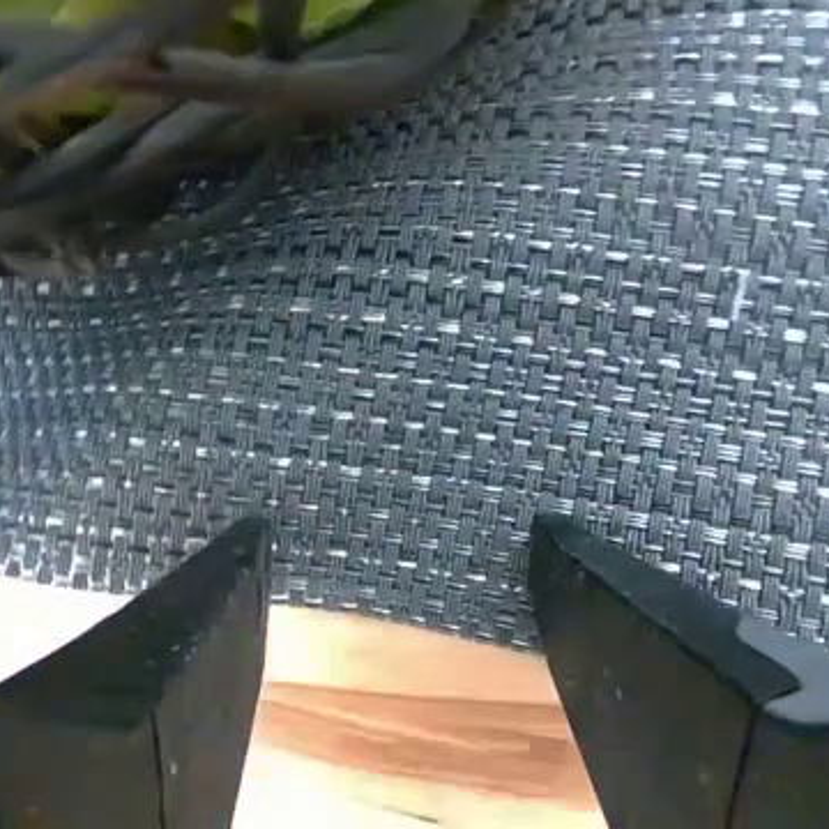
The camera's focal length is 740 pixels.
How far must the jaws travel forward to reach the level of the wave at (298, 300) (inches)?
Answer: ~1.0 in
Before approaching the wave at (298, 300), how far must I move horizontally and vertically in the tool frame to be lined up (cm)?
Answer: 1.8 cm left and 3.1 cm up
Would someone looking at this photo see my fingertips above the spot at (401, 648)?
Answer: yes
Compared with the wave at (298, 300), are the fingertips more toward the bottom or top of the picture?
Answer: bottom
